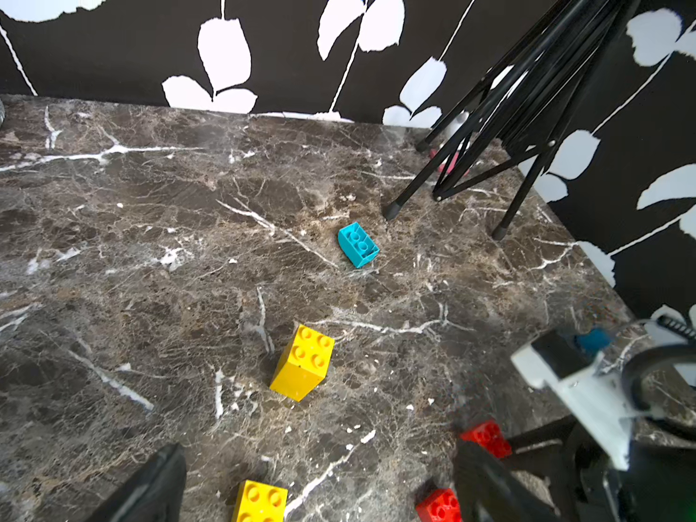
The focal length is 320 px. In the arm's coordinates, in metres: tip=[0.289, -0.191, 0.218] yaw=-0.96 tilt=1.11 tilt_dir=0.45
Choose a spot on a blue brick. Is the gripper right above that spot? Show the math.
Blue brick: at (356, 243)
Going straight down, the gripper lands at: (245, 491)
Error right in the picture ≈ 0.109 m
Error up in the picture ≈ 0.251 m
Picture right, in the arm's axes = (cos(yaw), sin(yaw)) = (cos(-0.96), sin(-0.96)) = (0.574, -0.819)
Picture up, in the arm's axes = (-sin(yaw), cos(yaw)) = (0.819, 0.574)
Move = error right × picture right + error up × picture up = 0.109 × (0.574, -0.819) + 0.251 × (0.819, 0.574) = (0.268, 0.055) m
Goal = tip + move = (0.289, -0.191) + (0.268, 0.055) = (0.557, -0.136) m
Length of the move = √(0.268² + 0.055²) = 0.274 m
Lined up (within 0.02 m)? 0.274 ≥ 0.02, so no
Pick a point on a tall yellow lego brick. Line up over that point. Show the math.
Tall yellow lego brick: at (258, 518)
Going straight down, the gripper lands at: (245, 491)
Error right in the picture ≈ 0.010 m
Error up in the picture ≈ -0.015 m
Picture right, in the arm's axes = (cos(yaw), sin(yaw)) = (cos(-0.96), sin(-0.96)) = (0.574, -0.819)
Picture up, in the arm's axes = (-sin(yaw), cos(yaw)) = (0.819, 0.574)
Move = error right × picture right + error up × picture up = 0.010 × (0.574, -0.819) + (-0.015) × (0.819, 0.574) = (-0.007, -0.017) m
Goal = tip + move = (0.289, -0.191) + (-0.007, -0.017) = (0.282, -0.208) m
Length of the move = √((-0.007)² + (-0.017)²) = 0.018 m
Lined up to begin with (within 0.02 m)? 0.018 < 0.02, so yes
